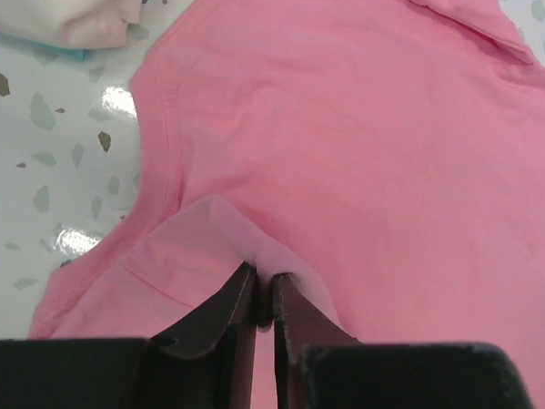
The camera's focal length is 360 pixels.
**Question:** depth from camera for the spot at pixel (247, 328)
**Answer:** Depth: 81 mm.

**Question:** how far away is the neckline at (165, 162) from the camera in this shot
**Answer:** Around 236 mm.

**Question:** How far is the spot at pixel (155, 33) from me, looking through this camera?
**Answer:** It's roughly 227 mm from the lens.

